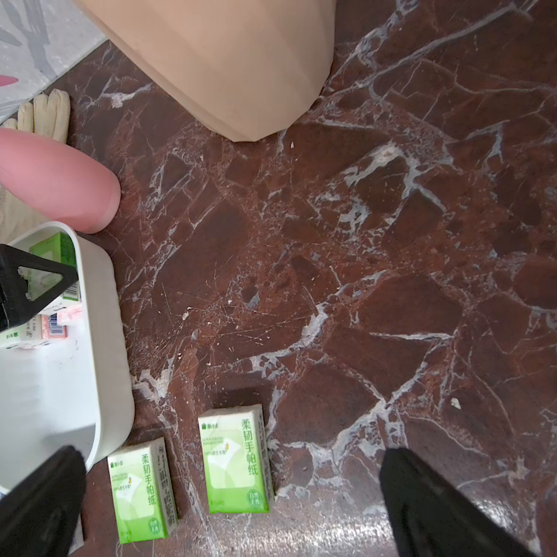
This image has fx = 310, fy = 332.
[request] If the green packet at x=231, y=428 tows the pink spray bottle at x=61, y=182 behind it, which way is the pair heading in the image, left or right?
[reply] right
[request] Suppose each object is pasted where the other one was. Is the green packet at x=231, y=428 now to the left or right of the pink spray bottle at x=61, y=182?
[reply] left
